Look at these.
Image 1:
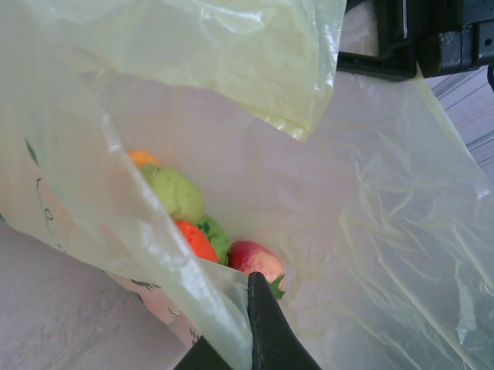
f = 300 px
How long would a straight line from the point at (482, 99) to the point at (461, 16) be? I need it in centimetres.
42.2
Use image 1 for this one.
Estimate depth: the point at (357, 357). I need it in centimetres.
37.7
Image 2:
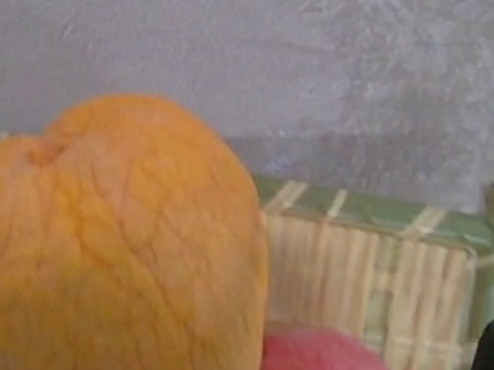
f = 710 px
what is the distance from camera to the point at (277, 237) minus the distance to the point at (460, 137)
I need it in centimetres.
-3.8
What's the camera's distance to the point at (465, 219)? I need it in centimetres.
17.6
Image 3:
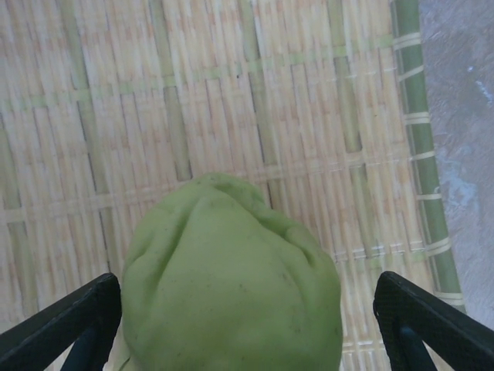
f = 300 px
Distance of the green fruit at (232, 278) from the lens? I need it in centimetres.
7.2
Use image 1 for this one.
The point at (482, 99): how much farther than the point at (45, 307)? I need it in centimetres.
24.4
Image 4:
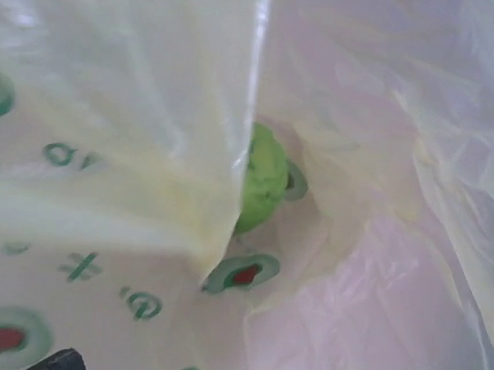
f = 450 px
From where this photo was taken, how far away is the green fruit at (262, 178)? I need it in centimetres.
27.4
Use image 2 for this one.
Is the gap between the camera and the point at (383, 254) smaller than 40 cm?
Yep.
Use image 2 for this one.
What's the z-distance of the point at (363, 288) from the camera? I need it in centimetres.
17.7
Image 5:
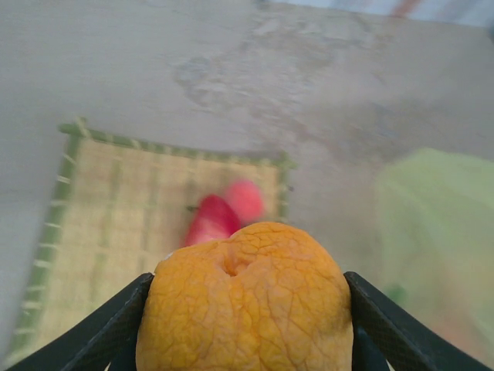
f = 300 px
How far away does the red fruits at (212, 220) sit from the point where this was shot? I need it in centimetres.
23.5
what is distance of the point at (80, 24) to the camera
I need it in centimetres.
33.7
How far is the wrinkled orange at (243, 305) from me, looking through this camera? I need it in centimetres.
7.5
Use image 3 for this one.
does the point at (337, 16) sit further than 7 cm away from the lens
Yep.
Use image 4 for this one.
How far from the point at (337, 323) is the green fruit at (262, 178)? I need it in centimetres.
13.4
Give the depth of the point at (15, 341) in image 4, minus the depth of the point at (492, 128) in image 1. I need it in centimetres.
-27.5
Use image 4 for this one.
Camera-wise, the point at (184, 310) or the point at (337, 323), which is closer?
point at (184, 310)
